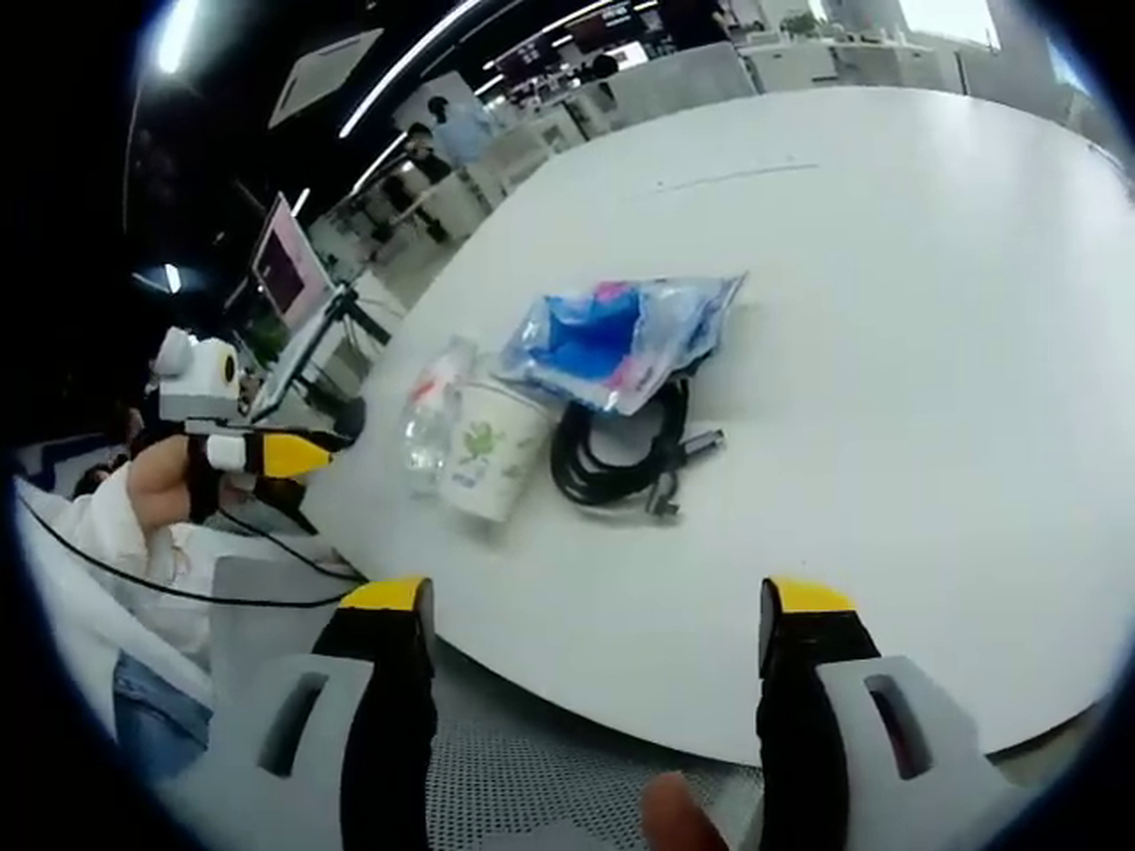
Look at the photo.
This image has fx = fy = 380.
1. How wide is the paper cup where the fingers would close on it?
Approximately 5.5cm
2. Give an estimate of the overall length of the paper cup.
Approximately 8.3cm
